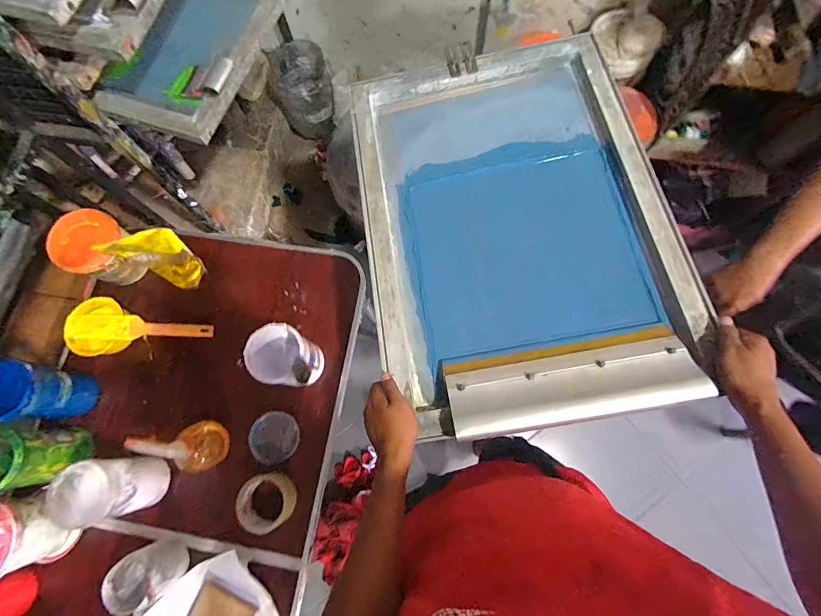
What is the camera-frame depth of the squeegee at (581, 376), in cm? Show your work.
Edge pixels: (448, 411), (698, 365)
Physical size parallel to the image plane ≈ 35.4 cm
Size in pixels = √((698 - 448)² + (411 - 365)²) = 254 px
Focal length ≈ 390 px
Distance from the camera = focal length × physical size / size in pixels = 390 × 35.4 / 254 = 54.4 cm
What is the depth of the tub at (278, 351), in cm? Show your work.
Edge pixels: (242, 356), (324, 356)
Physical size parallel to the image plane ≈ 15.2 cm
Size in pixels = 324 - 242 = 82 px
Distance from the camera = focal length × physical size / size in pixels = 390 × 15.2 / 82 = 72.3 cm
